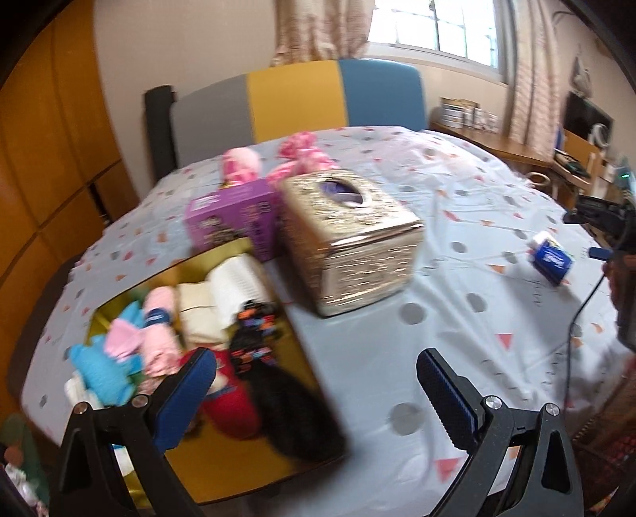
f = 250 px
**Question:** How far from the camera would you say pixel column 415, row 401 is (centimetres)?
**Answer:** 18.7

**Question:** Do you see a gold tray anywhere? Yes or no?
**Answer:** yes

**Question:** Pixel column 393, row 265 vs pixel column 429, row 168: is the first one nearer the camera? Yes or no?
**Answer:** yes

